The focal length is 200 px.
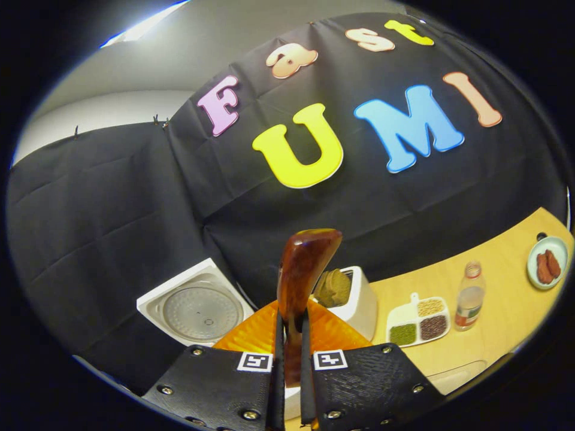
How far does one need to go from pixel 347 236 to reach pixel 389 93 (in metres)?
0.651

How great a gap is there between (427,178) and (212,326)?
812 mm

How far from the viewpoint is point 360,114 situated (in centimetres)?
56.2

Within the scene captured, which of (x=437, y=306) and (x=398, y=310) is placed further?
(x=398, y=310)

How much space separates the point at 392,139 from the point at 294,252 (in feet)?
2.170

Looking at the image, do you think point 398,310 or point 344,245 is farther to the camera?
point 344,245

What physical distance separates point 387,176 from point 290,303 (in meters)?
0.641

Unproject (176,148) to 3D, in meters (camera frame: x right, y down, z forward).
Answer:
(-0.631, -0.436, 0.902)

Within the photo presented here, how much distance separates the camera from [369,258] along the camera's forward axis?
2.292 ft

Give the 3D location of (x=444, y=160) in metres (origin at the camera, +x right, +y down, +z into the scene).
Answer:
(0.541, -0.223, 0.476)

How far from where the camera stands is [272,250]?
83.8 centimetres

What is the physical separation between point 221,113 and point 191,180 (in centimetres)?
41.2

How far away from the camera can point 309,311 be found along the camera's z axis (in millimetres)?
111

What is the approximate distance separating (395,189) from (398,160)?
0.118 meters

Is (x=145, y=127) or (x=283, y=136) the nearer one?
(x=283, y=136)

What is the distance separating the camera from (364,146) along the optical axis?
59.8cm

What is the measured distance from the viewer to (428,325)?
28.5 centimetres

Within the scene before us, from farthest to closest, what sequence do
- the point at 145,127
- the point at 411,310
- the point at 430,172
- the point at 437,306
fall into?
the point at 145,127 > the point at 430,172 > the point at 411,310 > the point at 437,306

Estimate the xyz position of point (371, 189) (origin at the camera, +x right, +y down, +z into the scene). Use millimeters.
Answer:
(297, -106, 631)

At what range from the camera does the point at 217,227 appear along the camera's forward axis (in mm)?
908

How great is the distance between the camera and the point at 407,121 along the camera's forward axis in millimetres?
495

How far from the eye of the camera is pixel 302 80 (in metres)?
0.598

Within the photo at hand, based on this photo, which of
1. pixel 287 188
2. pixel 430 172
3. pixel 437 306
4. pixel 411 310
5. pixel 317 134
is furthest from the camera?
pixel 287 188
